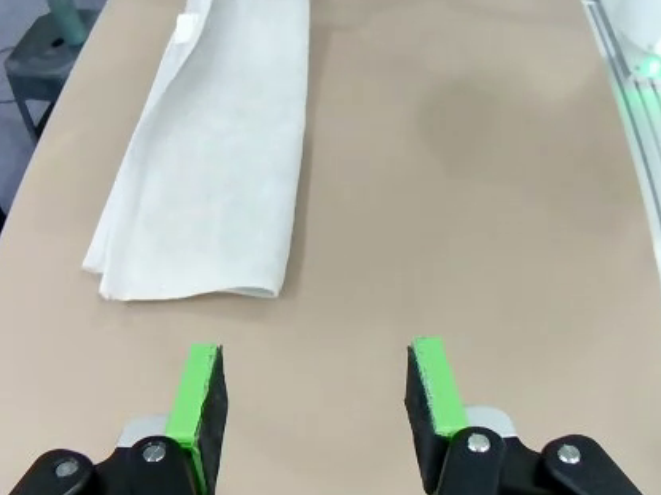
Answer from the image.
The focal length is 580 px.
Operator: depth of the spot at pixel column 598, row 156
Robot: It's roughly 510mm from the lens.
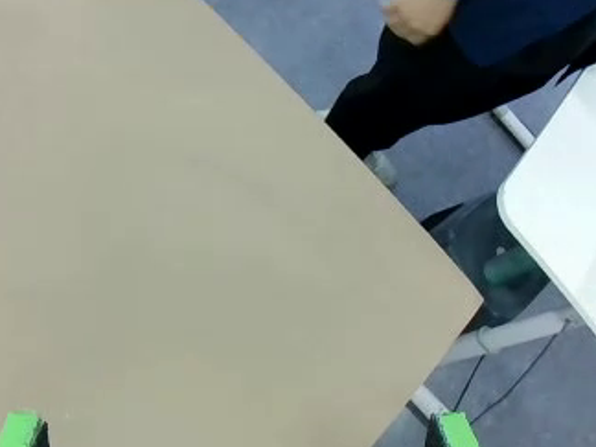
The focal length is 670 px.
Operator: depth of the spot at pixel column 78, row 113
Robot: It's roughly 763mm from the lens.
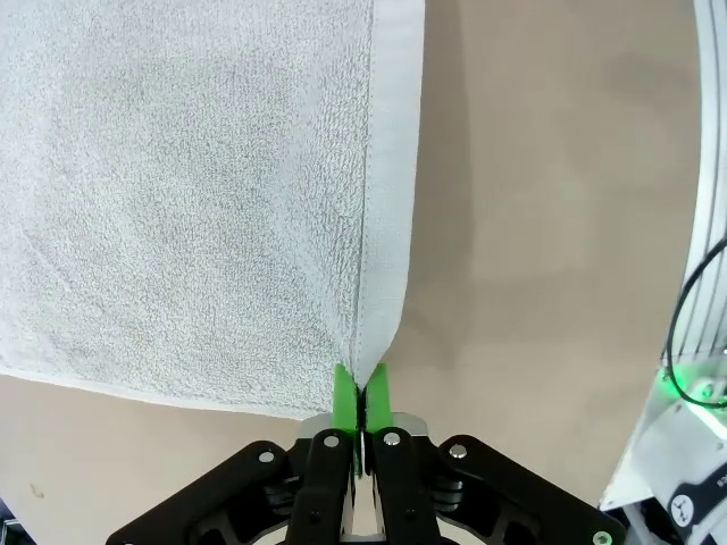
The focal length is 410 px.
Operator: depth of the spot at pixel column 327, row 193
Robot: It's roughly 160mm from the lens.
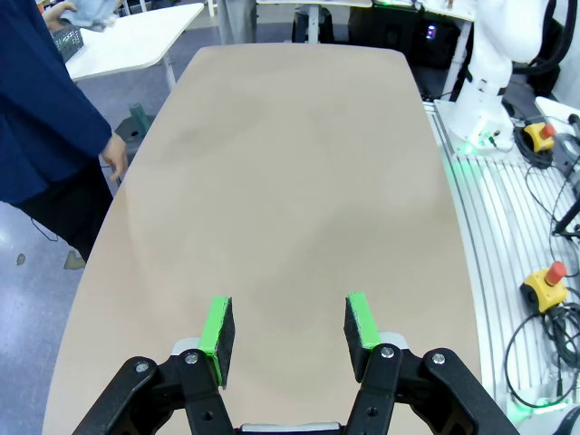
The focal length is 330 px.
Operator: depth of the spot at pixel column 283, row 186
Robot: It's roughly 542mm from the lens.
